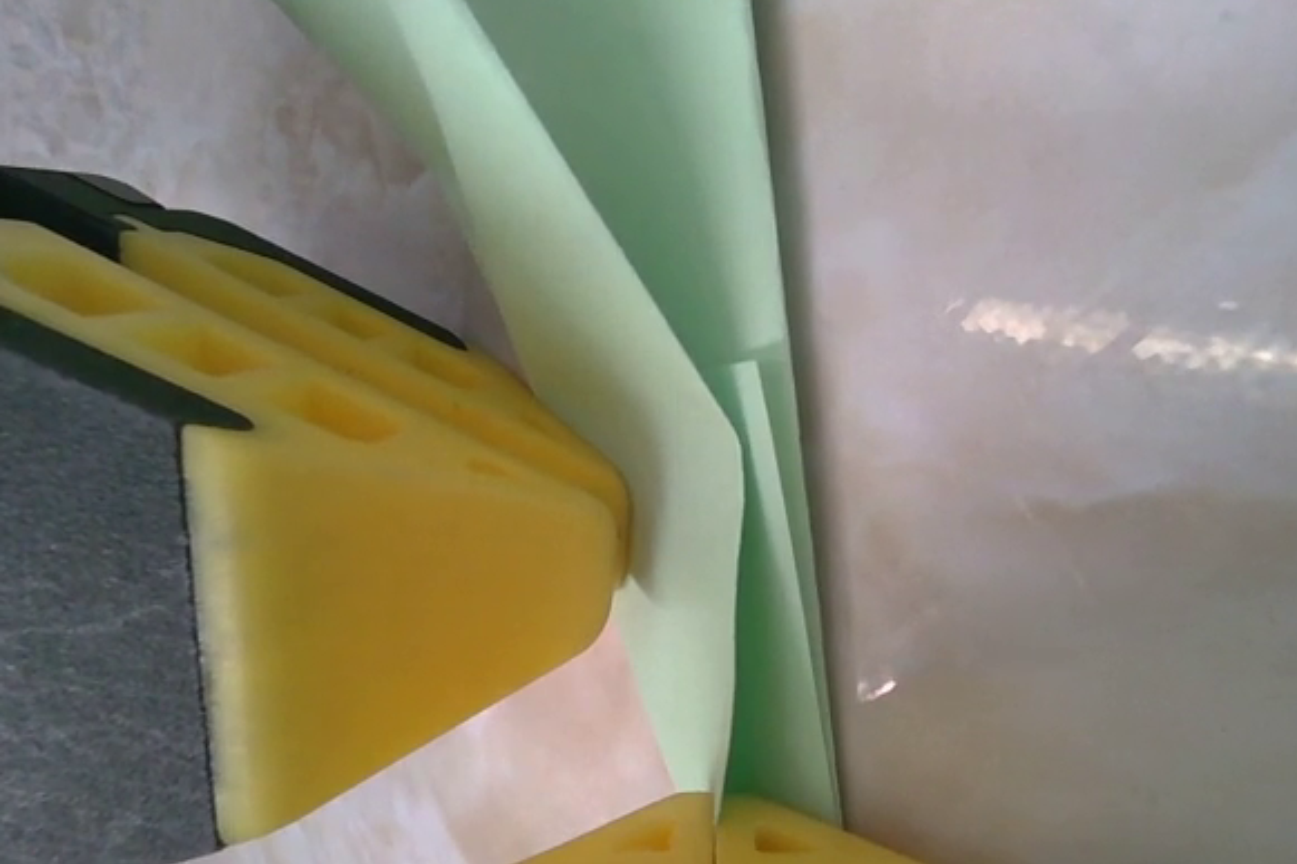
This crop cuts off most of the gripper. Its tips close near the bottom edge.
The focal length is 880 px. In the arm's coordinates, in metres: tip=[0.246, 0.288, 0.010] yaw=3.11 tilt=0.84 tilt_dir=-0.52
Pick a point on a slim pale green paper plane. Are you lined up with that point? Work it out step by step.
Slim pale green paper plane: pixel (577, 97)
Spot straight below the gripper: (729, 834)
Gap right in the picture ≈ -0.020 m
Gap up in the picture ≈ 0.080 m
Picture right, in the arm's axes = (cos(yaw), sin(yaw)) = (cos(3.11), sin(3.11)) = (-1.000, 0.032)
Picture up, in the arm's axes = (-sin(yaw), cos(yaw)) = (-0.032, -1.000)
Move = gap right × picture right + gap up × picture up = -0.020 × (-1.000, 0.032) + 0.080 × (-0.032, -1.000) = (0.017, -0.081) m
New position = tip + move = (0.246, 0.288) + (0.017, -0.081) = (0.263, 0.207) m
Distance to move = √(0.017² + (-0.081)²) = 0.083 m
Lined up (within 0.02 m)? 0.083 ≥ 0.02, so no
